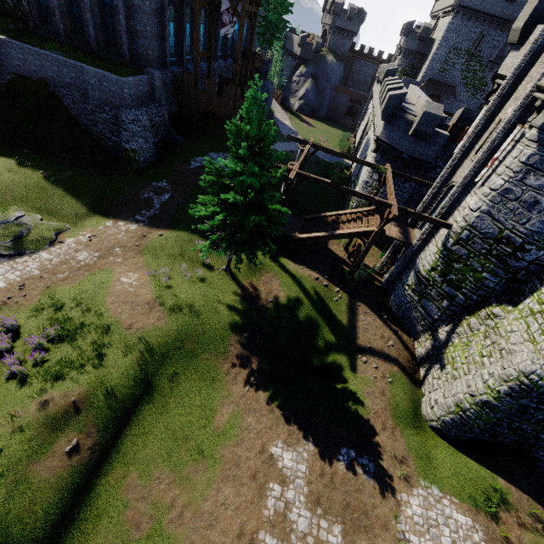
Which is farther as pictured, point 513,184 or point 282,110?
point 282,110

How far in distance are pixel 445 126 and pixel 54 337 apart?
3169 cm

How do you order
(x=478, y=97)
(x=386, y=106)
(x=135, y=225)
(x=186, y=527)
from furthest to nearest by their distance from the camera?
(x=478, y=97) → (x=386, y=106) → (x=135, y=225) → (x=186, y=527)

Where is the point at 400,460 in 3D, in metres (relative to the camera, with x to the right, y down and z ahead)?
(5.99, 8.76, 12.65)

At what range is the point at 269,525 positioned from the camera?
33.9 feet

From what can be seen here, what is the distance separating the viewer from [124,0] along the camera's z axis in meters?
20.8

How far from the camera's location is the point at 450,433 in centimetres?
1361

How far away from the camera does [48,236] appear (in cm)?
1784

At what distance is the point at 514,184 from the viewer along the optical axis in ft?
41.0

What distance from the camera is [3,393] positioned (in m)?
11.0

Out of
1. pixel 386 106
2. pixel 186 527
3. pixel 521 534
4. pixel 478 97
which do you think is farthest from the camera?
pixel 478 97

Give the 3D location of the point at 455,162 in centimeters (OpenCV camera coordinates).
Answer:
(1147, -684, 1703)

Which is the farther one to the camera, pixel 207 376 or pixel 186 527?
pixel 207 376

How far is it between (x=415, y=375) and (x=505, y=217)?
394 inches

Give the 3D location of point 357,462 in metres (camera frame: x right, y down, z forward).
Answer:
(3.88, 8.67, 12.36)

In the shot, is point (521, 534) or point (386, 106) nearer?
point (521, 534)

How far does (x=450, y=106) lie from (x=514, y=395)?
170ft

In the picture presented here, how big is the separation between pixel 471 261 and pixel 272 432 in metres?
13.5

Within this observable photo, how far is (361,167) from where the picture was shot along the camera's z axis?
29.7 m

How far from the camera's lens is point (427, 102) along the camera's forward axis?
19578 mm

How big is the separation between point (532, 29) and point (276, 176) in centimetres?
1495

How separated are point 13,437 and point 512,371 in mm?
19811

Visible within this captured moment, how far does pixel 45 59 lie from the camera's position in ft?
68.4
